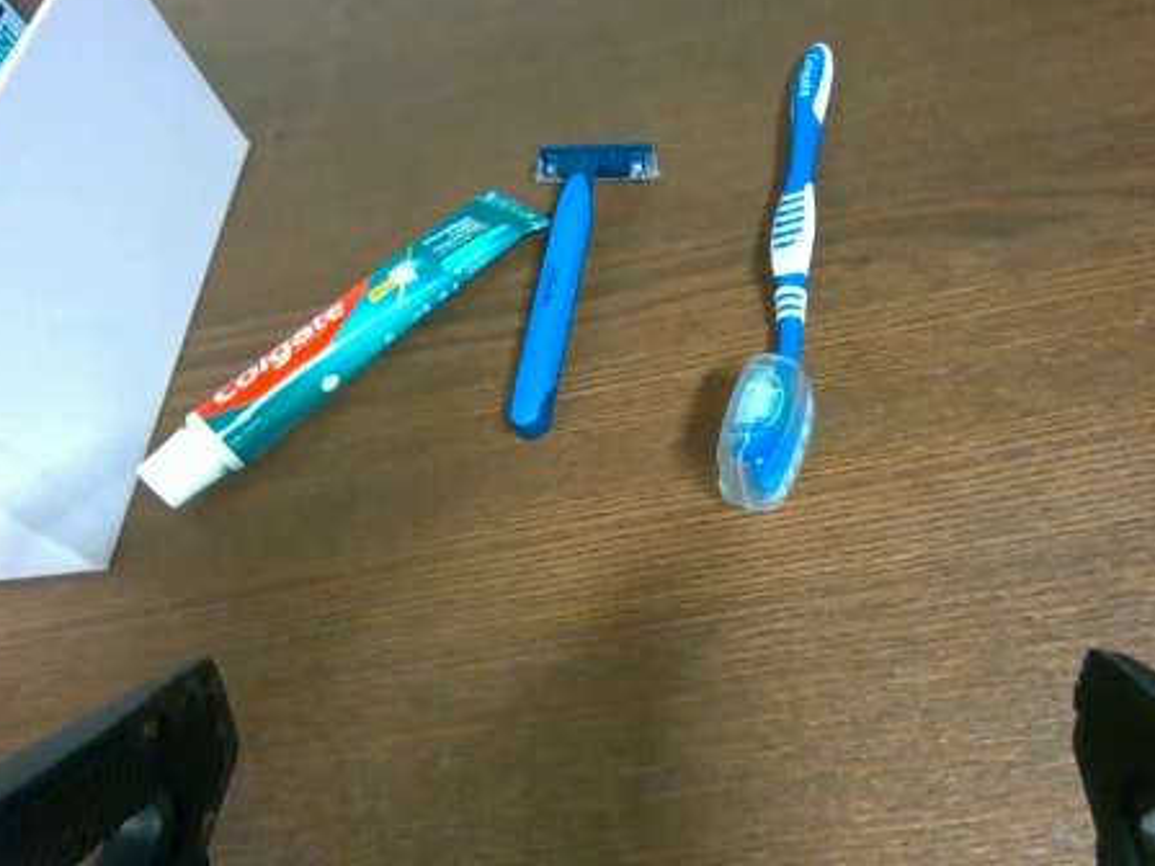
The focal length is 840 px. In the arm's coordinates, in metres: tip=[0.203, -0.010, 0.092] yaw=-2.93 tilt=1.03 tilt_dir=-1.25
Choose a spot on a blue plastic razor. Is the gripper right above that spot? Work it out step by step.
Blue plastic razor: at (573, 166)
Going straight down, the gripper lands at: (714, 826)
Offset right in the picture ≈ -0.039 m
Offset up in the picture ≈ 0.209 m
Picture right, in the arm's axes = (cos(yaw), sin(yaw)) = (cos(-2.93), sin(-2.93)) = (-0.978, -0.210)
Picture up, in the arm's axes = (-sin(yaw), cos(yaw)) = (0.210, -0.978)
Move = offset right * picture right + offset up * picture up = -0.039 * (-0.978, -0.210) + 0.209 * (0.210, -0.978) = (0.082, -0.196) m
Target = tip + move = (0.203, -0.010) + (0.082, -0.196) = (0.285, -0.206) m
Length of the move = sqrt(0.082^2 + (-0.196)^2) = 0.212 m
Lined up (within 0.02 m)? 0.212 >= 0.02, so no
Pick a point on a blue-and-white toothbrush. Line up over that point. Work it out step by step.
Blue-and-white toothbrush: at (761, 431)
Going straight down, the gripper lands at: (714, 826)
Offset right in the picture ≈ 0.017 m
Offset up in the picture ≈ 0.085 m
Picture right, in the arm's axes = (cos(yaw), sin(yaw)) = (cos(-2.93), sin(-2.93)) = (-0.978, -0.210)
Picture up, in the arm's axes = (-sin(yaw), cos(yaw)) = (0.210, -0.978)
Move = offset right * picture right + offset up * picture up = 0.017 * (-0.978, -0.210) + 0.085 * (0.210, -0.978) = (0.001, -0.087) m
Target = tip + move = (0.203, -0.010) + (0.001, -0.087) = (0.204, -0.097) m
Length of the move = sqrt(0.001^2 + (-0.087)^2) = 0.087 m
Lined up before moving (within 0.02 m)? 0.087 >= 0.02, so no
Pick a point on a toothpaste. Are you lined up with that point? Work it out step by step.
Toothpaste: at (269, 398)
Going straight down, the gripper lands at: (714, 826)
Offset right in the picture ≈ -0.123 m
Offset up in the picture ≈ 0.112 m
Picture right, in the arm's axes = (cos(yaw), sin(yaw)) = (cos(-2.93), sin(-2.93)) = (-0.978, -0.210)
Picture up, in the arm's axes = (-sin(yaw), cos(yaw)) = (0.210, -0.978)
Move = offset right * picture right + offset up * picture up = -0.123 * (-0.978, -0.210) + 0.112 * (0.210, -0.978) = (0.144, -0.084) m
Target = tip + move = (0.203, -0.010) + (0.144, -0.084) = (0.347, -0.094) m
Length of the move = sqrt(0.144^2 + (-0.084)^2) = 0.167 m
Lined up (within 0.02 m)? 0.167 >= 0.02, so no
